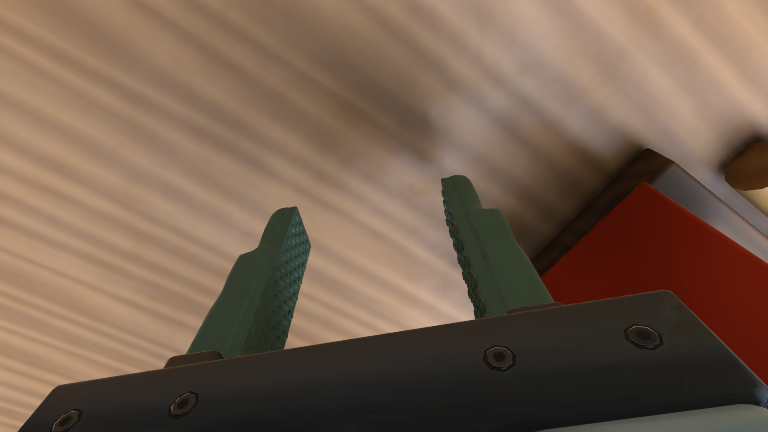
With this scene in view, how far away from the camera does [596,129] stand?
17.4 cm

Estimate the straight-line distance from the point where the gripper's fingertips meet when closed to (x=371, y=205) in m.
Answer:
0.039

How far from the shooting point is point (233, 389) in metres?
0.062

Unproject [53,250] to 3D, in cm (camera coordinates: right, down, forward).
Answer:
(-17.4, 1.8, 20.1)

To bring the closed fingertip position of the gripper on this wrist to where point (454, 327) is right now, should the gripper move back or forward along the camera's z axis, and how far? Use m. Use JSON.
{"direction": "back", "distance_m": 0.089}

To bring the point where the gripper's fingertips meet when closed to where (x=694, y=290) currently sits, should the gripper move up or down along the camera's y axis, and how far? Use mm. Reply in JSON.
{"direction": "down", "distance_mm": 25}

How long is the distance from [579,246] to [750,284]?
6.6 cm

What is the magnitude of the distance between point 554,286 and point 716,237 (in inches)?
2.55

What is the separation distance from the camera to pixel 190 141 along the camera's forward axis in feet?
0.570

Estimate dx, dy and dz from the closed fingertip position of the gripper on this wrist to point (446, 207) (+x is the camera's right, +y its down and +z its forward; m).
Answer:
(0.027, -0.002, -0.017)

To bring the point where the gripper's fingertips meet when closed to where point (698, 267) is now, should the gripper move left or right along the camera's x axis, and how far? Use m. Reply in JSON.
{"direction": "right", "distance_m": 0.109}

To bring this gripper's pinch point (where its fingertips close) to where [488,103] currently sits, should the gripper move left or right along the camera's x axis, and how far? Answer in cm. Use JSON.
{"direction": "right", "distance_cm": 5.0}

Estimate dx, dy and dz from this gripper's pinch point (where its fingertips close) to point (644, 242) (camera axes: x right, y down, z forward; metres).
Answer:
(0.106, 0.011, -0.004)

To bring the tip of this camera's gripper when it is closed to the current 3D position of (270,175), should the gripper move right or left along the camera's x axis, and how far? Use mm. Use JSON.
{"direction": "left", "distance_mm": 50}

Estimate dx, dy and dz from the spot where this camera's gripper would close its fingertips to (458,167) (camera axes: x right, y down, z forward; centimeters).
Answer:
(4.0, -2.2, 2.9)

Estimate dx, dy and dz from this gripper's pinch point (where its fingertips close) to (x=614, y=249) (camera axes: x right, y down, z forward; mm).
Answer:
(100, 15, 6)

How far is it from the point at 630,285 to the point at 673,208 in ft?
0.110

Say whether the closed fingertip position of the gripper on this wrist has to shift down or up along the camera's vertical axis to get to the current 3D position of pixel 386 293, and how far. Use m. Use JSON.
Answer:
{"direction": "down", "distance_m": 0.045}

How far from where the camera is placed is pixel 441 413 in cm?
5.2

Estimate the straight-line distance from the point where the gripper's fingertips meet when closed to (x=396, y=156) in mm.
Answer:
39
